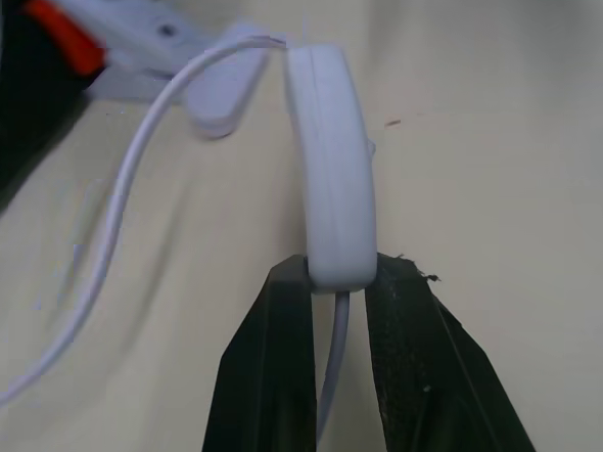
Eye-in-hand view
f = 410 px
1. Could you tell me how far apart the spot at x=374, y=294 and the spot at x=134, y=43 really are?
~170 millimetres
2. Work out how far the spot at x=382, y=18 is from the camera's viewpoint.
~215 millimetres
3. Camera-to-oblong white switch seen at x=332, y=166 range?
~80 millimetres
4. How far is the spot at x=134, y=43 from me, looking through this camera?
~186 millimetres
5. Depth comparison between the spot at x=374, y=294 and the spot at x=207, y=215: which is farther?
The spot at x=207, y=215
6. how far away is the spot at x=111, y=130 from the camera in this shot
~208 millimetres
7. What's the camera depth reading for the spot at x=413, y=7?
~215 millimetres
